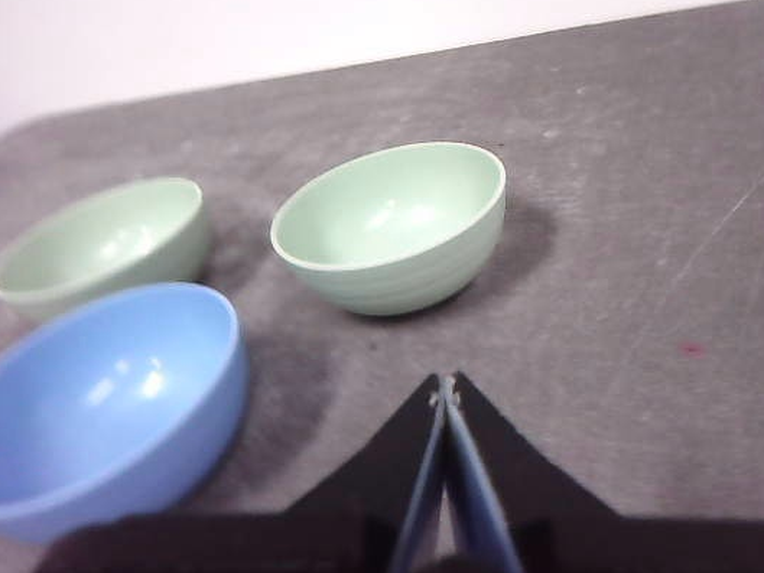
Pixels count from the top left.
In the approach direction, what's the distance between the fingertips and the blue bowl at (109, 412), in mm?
177 mm more.
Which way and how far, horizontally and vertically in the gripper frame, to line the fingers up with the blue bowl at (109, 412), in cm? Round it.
Shift 18 cm to the left and 12 cm down.
